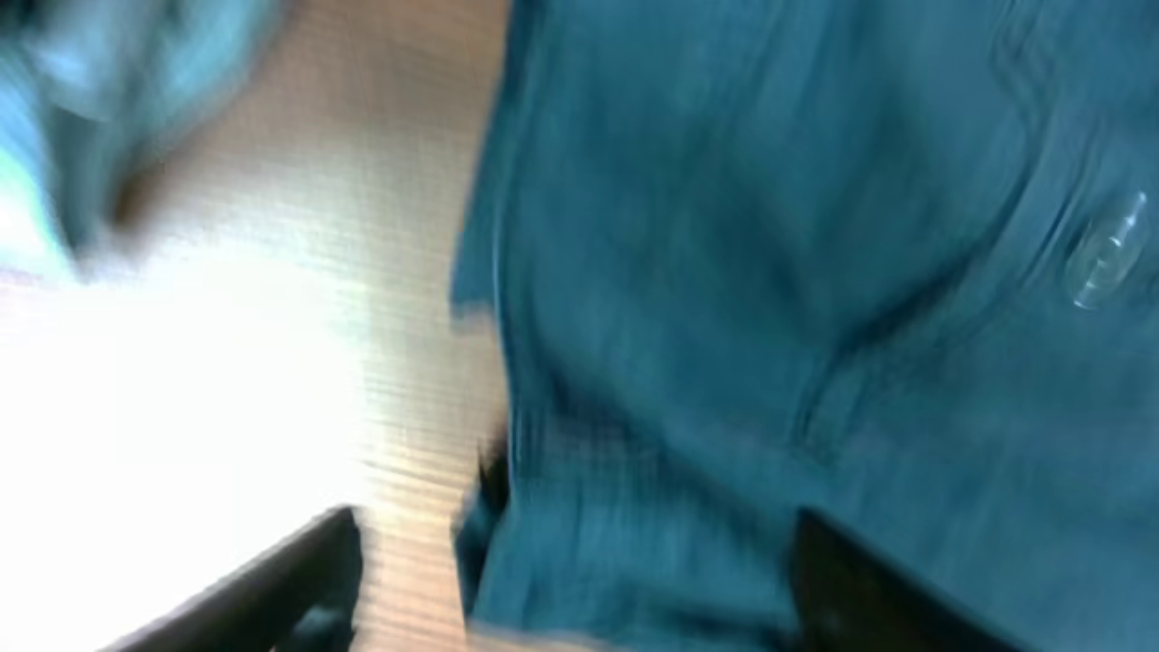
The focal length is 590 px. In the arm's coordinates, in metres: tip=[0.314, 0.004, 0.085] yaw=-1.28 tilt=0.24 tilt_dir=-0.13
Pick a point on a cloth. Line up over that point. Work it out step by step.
Cloth: pixel (794, 187)
Spot straight below the gripper: (548, 364)
Error right in the picture ≈ 0.074 m
Error up in the picture ≈ 0.055 m
Picture right, in the arm's axes = (cos(yaw), sin(yaw)) = (cos(-1.28), sin(-1.28)) = (0.287, -0.958)
Picture up, in the arm's axes = (-sin(yaw), cos(yaw)) = (0.958, 0.287)
Move = error right · picture right + error up · picture up = 0.074 · (0.287, -0.958) + 0.055 · (0.958, 0.287) = (0.074, -0.055) m
New position = tip + move = (0.314, 0.004) + (0.074, -0.055) = (0.388, -0.051) m
Length of the move = √(0.074² + (-0.055)²) = 0.092 m
Lined up before moving (within 0.02 m)? 0.092 ≥ 0.02, so no
